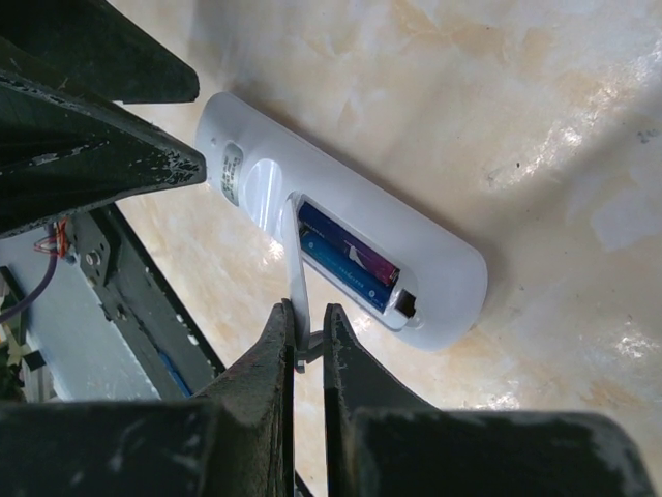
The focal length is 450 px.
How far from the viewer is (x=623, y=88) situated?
107 mm

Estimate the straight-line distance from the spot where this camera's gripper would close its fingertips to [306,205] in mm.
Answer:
41

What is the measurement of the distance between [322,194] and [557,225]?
0.077 metres

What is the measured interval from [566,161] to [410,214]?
0.164 feet

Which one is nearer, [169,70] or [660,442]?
[660,442]

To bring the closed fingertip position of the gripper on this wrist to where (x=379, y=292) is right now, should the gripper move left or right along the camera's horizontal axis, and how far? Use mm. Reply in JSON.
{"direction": "right", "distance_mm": 22}

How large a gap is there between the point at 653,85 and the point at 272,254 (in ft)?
0.535

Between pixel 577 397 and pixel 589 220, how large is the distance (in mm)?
59

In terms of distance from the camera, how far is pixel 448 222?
0.494ft

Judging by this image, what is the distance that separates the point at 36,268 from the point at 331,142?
1.749ft

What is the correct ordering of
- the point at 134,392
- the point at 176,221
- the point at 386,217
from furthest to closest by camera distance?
the point at 134,392, the point at 176,221, the point at 386,217

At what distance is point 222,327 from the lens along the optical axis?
0.285 meters

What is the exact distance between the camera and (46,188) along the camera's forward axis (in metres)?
0.150

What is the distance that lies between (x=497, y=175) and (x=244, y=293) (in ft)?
0.530

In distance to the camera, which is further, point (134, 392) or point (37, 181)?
point (134, 392)

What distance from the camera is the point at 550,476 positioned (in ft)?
0.103

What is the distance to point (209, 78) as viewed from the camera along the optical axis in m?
0.208

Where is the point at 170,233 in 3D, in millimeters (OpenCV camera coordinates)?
(-105, -10, 289)

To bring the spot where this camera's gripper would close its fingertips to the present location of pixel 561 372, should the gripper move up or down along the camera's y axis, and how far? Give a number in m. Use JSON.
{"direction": "down", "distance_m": 0.018}

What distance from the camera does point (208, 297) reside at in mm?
285

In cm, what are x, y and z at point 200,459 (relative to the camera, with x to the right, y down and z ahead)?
(-0.9, 1.5, 3.2)

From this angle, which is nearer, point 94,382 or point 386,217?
point 386,217

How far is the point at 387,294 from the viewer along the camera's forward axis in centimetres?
15.3

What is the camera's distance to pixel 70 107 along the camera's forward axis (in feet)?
0.422

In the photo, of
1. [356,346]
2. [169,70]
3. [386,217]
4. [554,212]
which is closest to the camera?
[356,346]

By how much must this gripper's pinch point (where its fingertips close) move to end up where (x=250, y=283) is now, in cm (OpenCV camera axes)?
(-3.8, -0.3, 9.6)

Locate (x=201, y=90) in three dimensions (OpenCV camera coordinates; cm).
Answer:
(-6.3, -7.7, 21.6)
